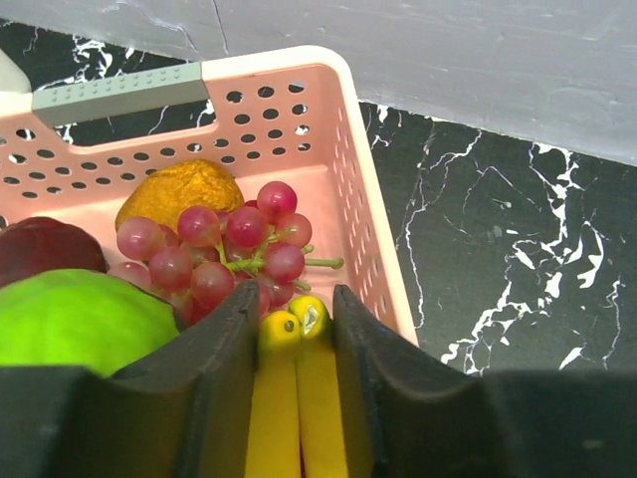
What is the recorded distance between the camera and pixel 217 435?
7.5cm

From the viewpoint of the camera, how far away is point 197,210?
0.608 ft

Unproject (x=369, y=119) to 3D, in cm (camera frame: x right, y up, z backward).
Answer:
(3.3, 7.6, -27.9)

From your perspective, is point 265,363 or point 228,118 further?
point 228,118

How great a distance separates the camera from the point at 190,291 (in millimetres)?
177

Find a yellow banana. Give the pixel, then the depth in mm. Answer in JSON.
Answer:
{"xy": [291, 398], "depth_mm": 120}

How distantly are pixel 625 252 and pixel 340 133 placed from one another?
172mm

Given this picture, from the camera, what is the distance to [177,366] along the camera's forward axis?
0.254ft

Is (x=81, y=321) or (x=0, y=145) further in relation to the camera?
(x=0, y=145)

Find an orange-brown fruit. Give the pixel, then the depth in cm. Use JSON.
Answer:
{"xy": [176, 189], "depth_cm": 21.3}

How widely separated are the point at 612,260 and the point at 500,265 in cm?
6.1

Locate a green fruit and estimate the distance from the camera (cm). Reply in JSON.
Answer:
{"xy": [56, 324], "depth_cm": 11.0}

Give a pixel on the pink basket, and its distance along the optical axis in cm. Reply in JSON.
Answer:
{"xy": [285, 80], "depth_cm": 19.6}

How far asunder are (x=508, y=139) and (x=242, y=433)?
9.40 inches

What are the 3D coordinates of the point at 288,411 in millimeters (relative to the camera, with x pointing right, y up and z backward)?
(-9, -48, -120)

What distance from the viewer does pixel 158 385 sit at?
0.208ft

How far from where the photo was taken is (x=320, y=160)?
0.837 ft

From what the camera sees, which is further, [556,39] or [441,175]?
[441,175]

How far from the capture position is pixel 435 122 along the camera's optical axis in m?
0.276

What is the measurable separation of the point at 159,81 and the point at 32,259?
0.311 ft

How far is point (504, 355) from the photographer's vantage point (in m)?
0.222
